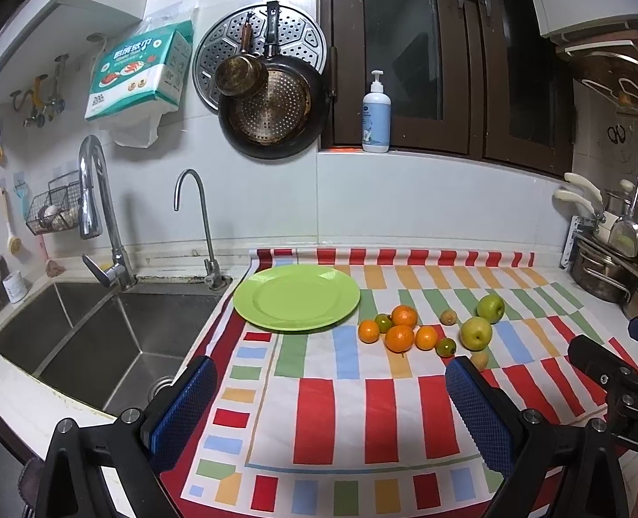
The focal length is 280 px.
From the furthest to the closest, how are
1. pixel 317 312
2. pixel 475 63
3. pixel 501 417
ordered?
pixel 475 63
pixel 317 312
pixel 501 417

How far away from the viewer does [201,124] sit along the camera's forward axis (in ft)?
1.72

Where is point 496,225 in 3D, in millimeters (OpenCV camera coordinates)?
(439, -92, 582)

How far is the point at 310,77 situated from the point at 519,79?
1.867 ft

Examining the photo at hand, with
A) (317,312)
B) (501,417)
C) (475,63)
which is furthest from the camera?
(475,63)

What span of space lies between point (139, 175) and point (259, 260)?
0.39m

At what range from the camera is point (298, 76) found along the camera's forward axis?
440 mm

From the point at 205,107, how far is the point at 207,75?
0.07 meters

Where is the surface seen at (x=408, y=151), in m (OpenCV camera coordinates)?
(0.208, -0.260, 0.598)

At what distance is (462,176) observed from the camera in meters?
0.54

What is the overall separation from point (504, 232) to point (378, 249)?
0.34m

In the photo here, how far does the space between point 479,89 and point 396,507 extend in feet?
2.65

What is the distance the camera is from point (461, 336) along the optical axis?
346mm

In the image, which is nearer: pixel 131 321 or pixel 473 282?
pixel 473 282

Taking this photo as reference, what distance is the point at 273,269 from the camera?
1.844 ft

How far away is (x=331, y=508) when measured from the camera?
165 millimetres

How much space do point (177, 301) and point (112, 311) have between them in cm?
20.3

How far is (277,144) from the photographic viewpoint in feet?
1.68

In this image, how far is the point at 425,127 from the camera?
0.57 metres

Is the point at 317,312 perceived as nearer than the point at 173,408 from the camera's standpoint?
No

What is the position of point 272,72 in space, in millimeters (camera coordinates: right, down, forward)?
(-91, -358, 436)

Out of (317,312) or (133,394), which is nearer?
(317,312)

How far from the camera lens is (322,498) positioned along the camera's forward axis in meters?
0.17
